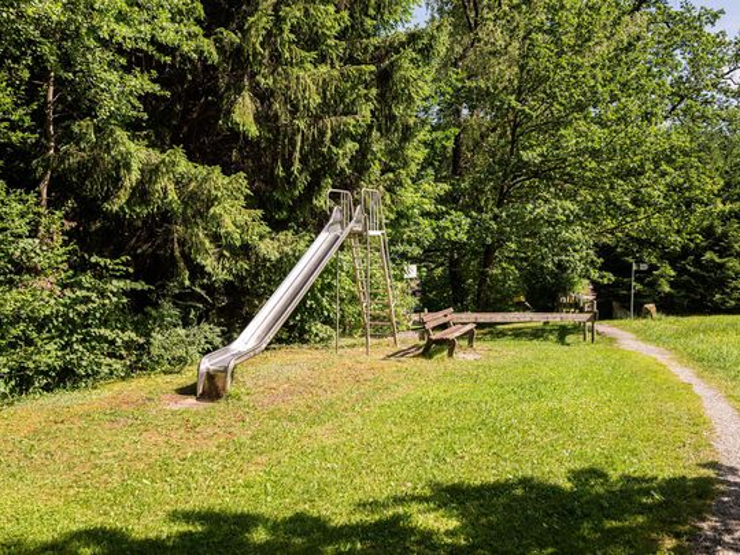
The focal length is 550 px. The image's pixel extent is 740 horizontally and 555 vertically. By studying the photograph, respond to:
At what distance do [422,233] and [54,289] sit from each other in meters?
11.3

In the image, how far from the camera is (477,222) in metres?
19.0

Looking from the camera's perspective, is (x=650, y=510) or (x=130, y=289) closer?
(x=650, y=510)

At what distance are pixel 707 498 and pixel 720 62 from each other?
21.0m

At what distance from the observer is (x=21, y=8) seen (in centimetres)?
774

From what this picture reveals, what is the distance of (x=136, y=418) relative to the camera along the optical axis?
24.2ft

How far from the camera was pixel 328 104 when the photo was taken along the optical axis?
13.0 metres

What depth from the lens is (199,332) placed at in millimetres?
12086

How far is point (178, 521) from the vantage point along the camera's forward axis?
4481 millimetres

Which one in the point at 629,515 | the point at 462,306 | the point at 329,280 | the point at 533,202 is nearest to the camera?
the point at 629,515

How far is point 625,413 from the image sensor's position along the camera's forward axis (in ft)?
24.1

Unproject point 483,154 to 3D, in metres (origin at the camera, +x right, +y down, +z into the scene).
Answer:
(4.22, -4.60, 20.62)

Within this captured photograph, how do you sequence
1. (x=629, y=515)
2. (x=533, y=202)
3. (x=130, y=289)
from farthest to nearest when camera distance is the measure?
(x=533, y=202), (x=130, y=289), (x=629, y=515)

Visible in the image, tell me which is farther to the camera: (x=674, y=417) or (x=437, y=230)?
(x=437, y=230)

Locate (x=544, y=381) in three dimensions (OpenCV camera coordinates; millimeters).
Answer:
(2913, 1737, 9218)

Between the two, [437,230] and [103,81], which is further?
[437,230]

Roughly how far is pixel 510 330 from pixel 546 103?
766 centimetres

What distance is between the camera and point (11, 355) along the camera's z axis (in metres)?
8.68

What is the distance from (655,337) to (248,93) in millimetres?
12854

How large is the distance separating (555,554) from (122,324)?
29.4ft

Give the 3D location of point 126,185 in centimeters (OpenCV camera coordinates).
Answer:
(-423, -160, 963)

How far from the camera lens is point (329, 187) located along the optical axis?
1393cm

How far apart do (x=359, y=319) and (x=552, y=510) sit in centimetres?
1158
